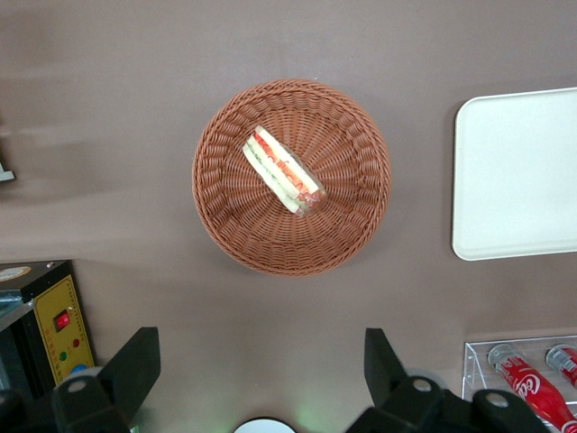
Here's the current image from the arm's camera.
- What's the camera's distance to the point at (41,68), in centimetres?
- 52.4 cm
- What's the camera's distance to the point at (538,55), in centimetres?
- 51.5 cm
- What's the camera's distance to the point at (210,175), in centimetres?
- 53.0 cm
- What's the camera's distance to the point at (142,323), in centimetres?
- 64.1 cm
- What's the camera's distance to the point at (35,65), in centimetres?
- 52.3 cm
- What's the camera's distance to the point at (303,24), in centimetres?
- 50.6 cm
